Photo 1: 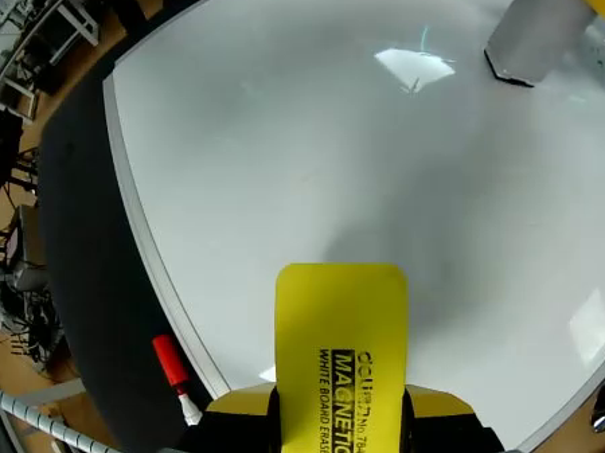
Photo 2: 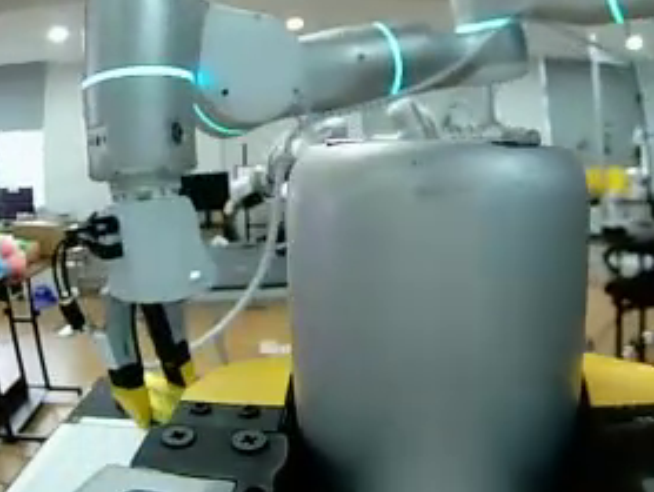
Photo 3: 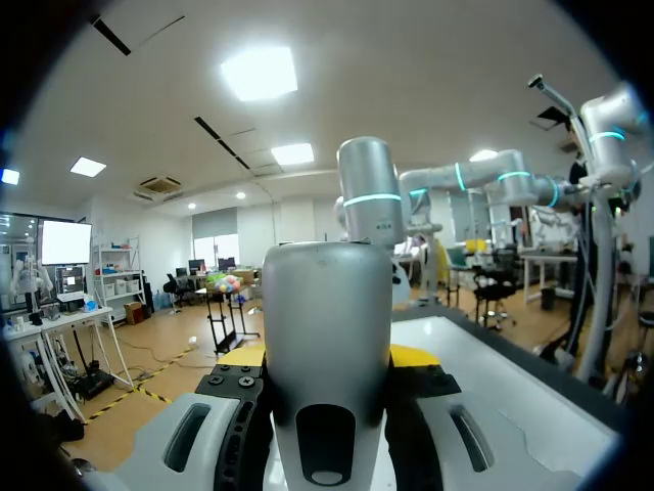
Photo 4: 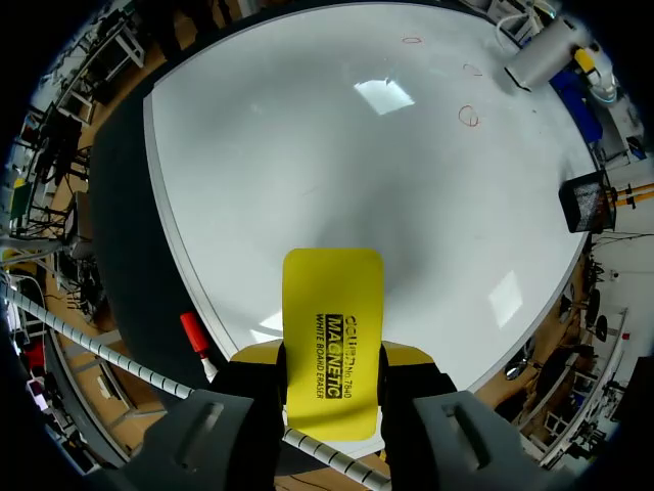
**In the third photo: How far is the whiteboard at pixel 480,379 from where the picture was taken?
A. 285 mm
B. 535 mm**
A. 285 mm

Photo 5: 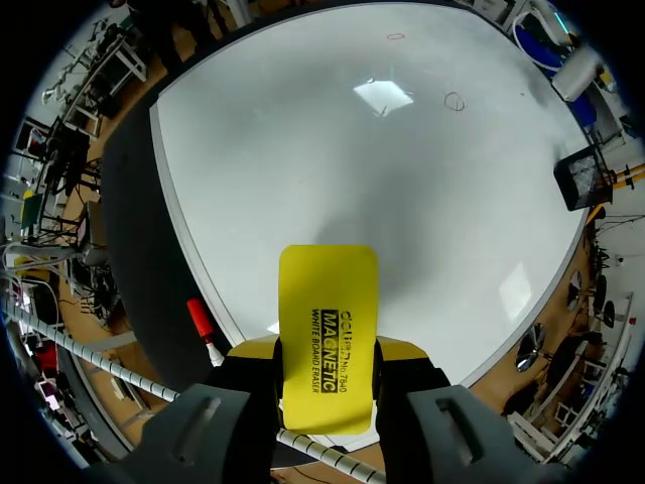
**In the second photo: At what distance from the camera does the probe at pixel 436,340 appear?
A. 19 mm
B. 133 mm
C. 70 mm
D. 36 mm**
C. 70 mm

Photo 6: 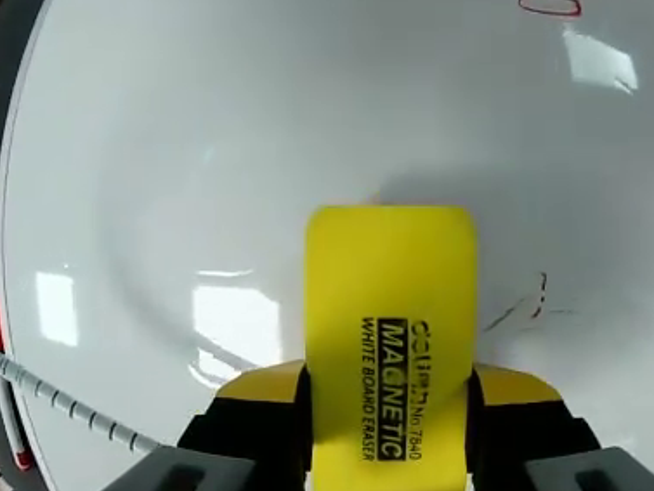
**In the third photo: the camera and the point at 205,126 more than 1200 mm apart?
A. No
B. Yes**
B. Yes

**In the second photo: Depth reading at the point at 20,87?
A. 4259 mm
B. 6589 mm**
A. 4259 mm

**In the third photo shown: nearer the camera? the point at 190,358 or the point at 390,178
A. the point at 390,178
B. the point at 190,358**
A. the point at 390,178

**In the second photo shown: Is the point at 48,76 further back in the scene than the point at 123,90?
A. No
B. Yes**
B. Yes

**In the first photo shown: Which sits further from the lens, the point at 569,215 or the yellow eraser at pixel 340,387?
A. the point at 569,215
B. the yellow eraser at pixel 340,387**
A. the point at 569,215

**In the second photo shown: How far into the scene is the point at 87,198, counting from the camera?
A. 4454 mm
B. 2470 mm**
A. 4454 mm

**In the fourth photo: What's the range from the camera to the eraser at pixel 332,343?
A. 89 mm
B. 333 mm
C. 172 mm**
A. 89 mm

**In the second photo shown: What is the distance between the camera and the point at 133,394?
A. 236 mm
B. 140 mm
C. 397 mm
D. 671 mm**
C. 397 mm

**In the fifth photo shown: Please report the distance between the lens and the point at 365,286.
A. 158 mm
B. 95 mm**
B. 95 mm

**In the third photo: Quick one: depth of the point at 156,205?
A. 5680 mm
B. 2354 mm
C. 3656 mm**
C. 3656 mm

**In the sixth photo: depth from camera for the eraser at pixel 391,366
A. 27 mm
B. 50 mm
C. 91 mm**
C. 91 mm

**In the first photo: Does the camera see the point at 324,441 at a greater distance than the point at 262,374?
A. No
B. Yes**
A. No

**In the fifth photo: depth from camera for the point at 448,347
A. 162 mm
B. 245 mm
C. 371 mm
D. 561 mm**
A. 162 mm

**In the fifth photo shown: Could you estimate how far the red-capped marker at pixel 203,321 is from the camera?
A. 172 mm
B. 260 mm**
A. 172 mm

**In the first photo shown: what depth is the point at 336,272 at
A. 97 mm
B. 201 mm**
A. 97 mm

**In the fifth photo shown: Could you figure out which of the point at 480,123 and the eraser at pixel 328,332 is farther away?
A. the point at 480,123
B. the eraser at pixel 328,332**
A. the point at 480,123

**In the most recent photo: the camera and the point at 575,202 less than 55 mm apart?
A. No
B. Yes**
A. No

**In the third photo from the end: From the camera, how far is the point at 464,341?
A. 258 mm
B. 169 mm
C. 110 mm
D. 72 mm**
B. 169 mm

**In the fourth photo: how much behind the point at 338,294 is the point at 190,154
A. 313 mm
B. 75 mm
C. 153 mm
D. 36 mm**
B. 75 mm

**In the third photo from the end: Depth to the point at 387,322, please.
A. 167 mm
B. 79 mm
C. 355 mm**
A. 167 mm

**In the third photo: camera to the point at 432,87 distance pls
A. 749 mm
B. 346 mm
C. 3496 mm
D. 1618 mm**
D. 1618 mm

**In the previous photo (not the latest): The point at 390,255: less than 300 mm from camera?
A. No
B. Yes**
B. Yes

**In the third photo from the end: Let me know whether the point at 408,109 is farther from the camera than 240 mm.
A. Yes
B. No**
B. No

